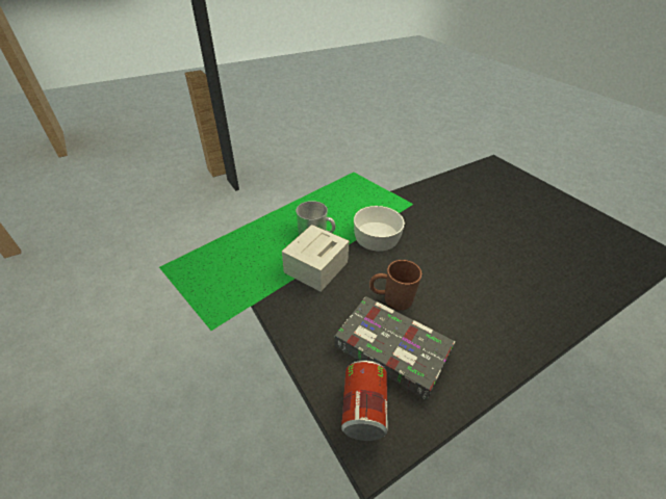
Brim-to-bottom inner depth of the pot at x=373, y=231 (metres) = 0.051
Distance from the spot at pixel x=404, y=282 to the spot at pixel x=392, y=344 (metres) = 0.181
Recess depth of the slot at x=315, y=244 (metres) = 0.006
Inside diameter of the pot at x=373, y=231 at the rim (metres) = 0.128
